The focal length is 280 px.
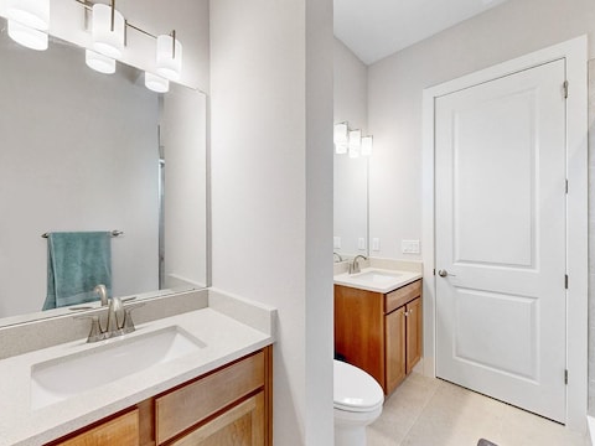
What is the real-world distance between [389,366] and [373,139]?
6.30 ft

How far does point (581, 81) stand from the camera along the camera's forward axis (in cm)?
161

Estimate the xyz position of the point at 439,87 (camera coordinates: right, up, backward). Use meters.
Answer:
(1.14, 1.09, -2.20)

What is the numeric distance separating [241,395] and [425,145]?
2154mm

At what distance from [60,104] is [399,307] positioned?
2.18 m

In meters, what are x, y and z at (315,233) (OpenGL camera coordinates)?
(0.07, -0.04, -1.08)

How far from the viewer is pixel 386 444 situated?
161 centimetres

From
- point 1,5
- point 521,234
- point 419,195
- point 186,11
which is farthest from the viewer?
point 419,195

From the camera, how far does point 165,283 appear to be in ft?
4.75

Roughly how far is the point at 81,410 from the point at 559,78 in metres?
2.75

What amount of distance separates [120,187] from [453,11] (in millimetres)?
2477

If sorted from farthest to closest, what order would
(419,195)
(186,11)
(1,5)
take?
1. (419,195)
2. (186,11)
3. (1,5)

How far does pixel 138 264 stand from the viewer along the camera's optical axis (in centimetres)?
138

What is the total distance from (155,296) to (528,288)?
2277mm

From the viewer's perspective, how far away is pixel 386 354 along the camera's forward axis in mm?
1886

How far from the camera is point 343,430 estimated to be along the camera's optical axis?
1.36m

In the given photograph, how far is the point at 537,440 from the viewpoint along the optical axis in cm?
159

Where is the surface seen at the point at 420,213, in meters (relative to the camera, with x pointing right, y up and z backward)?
(1.04, 0.08, -2.32)

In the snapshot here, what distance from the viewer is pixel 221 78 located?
1474mm

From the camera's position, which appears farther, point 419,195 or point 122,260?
point 419,195

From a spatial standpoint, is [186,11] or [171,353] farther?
[186,11]

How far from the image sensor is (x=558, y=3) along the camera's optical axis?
66.4 inches

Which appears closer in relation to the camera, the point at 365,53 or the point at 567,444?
the point at 567,444
